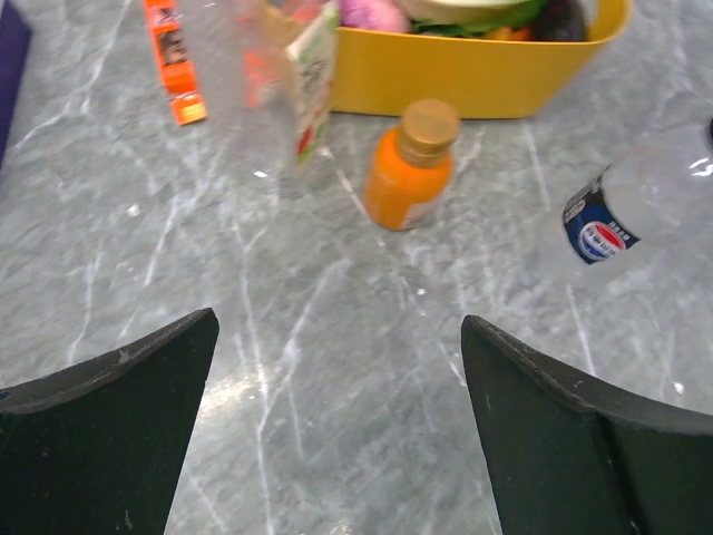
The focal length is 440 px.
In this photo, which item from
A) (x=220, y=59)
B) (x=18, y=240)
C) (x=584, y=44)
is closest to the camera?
(x=220, y=59)

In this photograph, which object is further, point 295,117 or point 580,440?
point 295,117

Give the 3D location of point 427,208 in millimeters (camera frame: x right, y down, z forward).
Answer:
(60, -51, 360)

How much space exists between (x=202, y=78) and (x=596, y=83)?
0.423 meters

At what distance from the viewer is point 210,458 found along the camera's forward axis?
32.4 cm

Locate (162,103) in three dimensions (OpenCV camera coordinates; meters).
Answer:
(-0.182, -0.158, 0.409)

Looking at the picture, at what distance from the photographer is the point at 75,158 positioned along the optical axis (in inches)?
15.06

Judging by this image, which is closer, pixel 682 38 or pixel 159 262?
pixel 159 262

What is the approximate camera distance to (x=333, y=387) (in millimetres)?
349

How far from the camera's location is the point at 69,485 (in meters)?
0.075

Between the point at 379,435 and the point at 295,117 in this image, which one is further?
the point at 379,435

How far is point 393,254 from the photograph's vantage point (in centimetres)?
39.0

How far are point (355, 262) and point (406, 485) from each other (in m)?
0.183

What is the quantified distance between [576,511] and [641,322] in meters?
0.388

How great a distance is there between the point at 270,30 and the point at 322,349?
0.231m

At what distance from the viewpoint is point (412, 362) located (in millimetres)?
362

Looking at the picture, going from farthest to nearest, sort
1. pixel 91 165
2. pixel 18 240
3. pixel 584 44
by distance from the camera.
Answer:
pixel 91 165 > pixel 18 240 > pixel 584 44

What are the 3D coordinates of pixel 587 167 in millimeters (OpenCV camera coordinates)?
(238, -105, 442)

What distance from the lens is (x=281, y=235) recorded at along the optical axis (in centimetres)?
38.3

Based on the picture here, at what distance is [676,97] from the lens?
1.597 feet

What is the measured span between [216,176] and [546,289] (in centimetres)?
31.6

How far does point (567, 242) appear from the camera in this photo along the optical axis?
0.282m

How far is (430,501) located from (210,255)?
0.265 metres
